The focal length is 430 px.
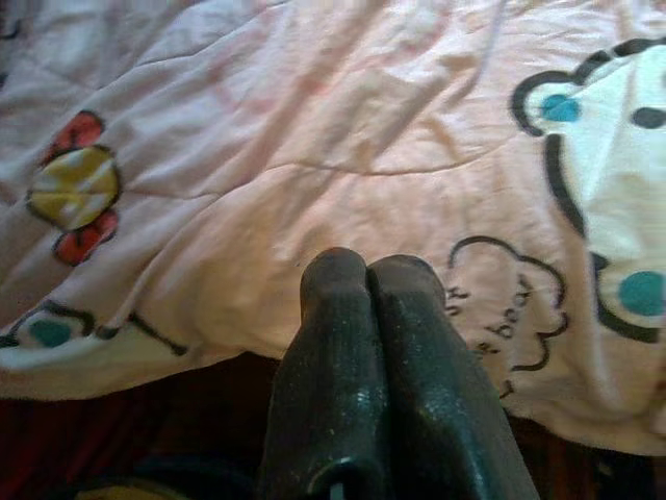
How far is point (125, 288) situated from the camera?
0.957 ft

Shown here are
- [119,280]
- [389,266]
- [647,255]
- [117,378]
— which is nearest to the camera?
[389,266]

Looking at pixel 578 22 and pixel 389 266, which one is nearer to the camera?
pixel 389 266

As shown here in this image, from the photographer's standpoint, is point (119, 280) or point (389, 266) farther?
point (119, 280)

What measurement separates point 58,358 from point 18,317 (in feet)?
0.147

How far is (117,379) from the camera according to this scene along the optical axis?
0.326 metres

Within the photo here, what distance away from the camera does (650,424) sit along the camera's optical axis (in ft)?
0.852

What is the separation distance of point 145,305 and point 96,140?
0.406 ft

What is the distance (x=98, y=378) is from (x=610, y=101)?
16.53 inches

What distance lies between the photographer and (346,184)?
273 mm

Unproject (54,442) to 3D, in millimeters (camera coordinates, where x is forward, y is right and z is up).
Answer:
(487, -320, -219)

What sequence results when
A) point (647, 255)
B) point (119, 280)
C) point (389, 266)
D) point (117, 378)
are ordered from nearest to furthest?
point (389, 266) → point (647, 255) → point (119, 280) → point (117, 378)

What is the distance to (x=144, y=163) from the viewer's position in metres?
0.293

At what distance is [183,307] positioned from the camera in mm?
294

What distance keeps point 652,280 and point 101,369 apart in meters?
0.378

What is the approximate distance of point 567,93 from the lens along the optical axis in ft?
0.933

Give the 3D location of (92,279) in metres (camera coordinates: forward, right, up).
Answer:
(0.295, -0.168, -0.019)

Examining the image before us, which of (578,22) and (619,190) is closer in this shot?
(619,190)

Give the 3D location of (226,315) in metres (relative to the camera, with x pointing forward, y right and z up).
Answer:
(0.294, -0.073, -0.044)

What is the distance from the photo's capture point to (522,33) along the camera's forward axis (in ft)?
0.987

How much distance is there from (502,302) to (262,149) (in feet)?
0.610

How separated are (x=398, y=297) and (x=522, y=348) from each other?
0.779 ft

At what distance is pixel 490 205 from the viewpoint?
0.270 metres
